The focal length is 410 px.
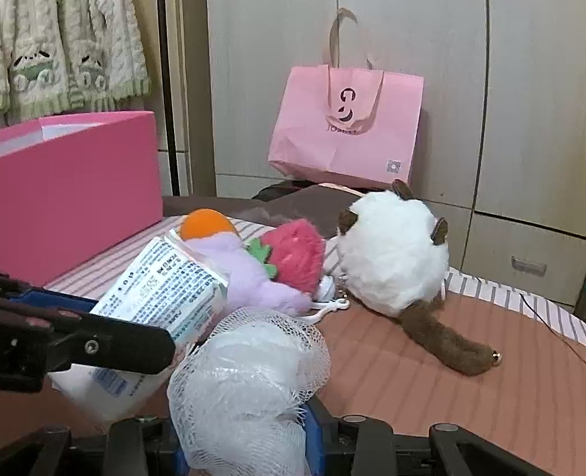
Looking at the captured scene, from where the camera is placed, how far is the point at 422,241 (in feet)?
0.84

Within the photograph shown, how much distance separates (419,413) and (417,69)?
88.1cm

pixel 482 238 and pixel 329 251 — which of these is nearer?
pixel 329 251

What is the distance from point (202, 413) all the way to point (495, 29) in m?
1.00

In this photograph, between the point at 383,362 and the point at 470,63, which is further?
the point at 470,63

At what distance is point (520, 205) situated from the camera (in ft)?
3.02

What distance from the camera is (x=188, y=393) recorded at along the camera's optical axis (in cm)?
11.3

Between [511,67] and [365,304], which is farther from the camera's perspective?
[511,67]

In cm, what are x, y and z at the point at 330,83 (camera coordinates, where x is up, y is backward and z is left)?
(35.0, -91.0, -9.1)

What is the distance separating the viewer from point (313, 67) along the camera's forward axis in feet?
3.06

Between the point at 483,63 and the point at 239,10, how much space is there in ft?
1.98

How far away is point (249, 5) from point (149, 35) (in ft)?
1.29

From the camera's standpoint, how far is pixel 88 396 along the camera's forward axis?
0.477 ft

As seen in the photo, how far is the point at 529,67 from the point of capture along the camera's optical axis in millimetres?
798

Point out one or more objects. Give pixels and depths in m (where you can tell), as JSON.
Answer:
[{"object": "white mesh bath pouf", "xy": [248, 406]}, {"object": "knitted cardigan", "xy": [51, 18], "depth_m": 0.910}]

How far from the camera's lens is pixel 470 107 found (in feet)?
2.90

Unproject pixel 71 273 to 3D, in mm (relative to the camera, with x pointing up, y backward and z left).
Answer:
(-24, -306, 178)

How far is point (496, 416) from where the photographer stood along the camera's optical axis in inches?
7.64
